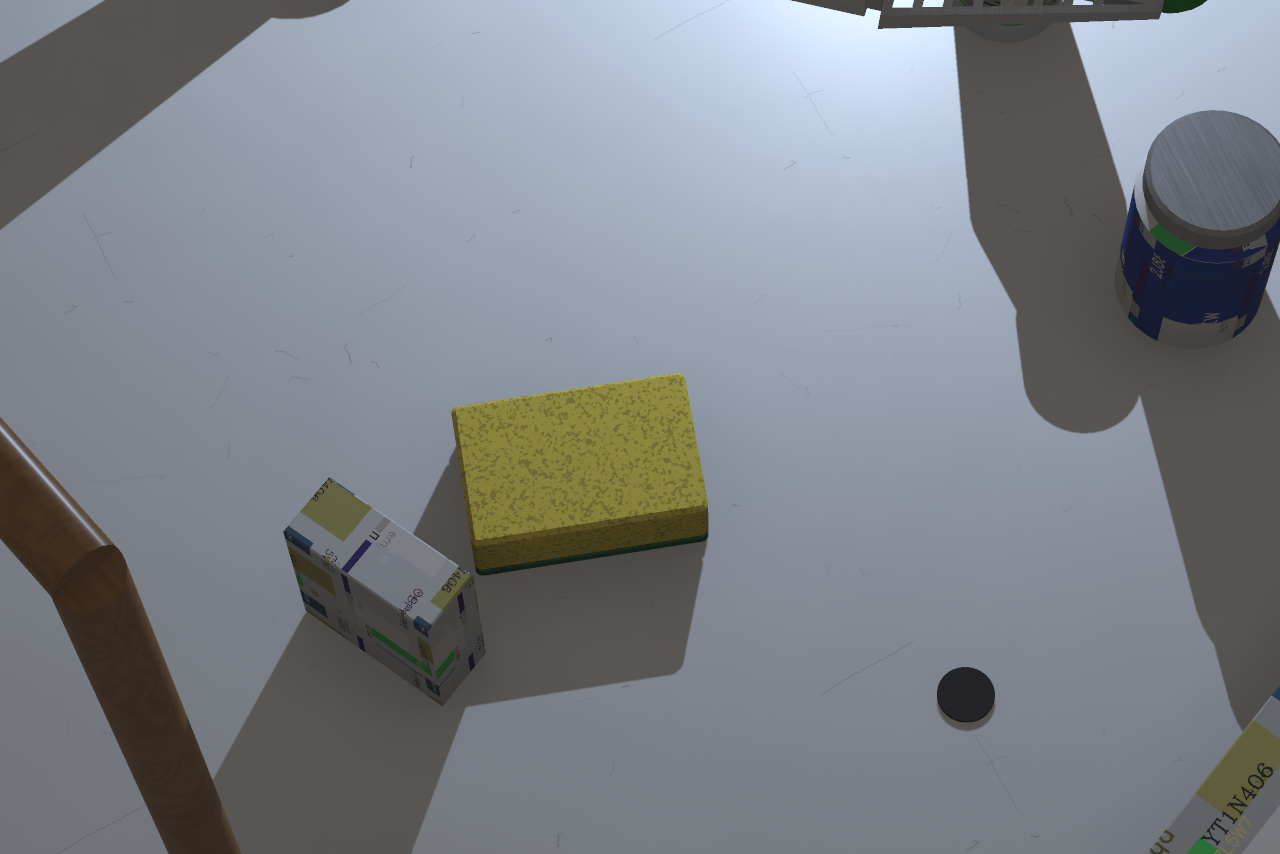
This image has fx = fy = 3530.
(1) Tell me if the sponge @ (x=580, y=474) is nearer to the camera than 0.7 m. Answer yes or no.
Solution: no
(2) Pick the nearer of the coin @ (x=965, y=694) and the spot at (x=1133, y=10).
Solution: Closer: the spot at (x=1133, y=10)
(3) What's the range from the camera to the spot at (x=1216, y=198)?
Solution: Approximately 1.46 m.
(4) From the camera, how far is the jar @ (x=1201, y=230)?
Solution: Roughly 1.45 m from the viewpoint.
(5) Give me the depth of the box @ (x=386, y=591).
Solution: That's 1.41 m.
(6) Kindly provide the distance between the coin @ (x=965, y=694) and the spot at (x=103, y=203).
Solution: Around 0.45 m, point to point.
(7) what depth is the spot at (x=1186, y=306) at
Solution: 1.51 m, roughly.
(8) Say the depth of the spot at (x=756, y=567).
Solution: The camera is 1.51 m from the spot at (x=756, y=567).
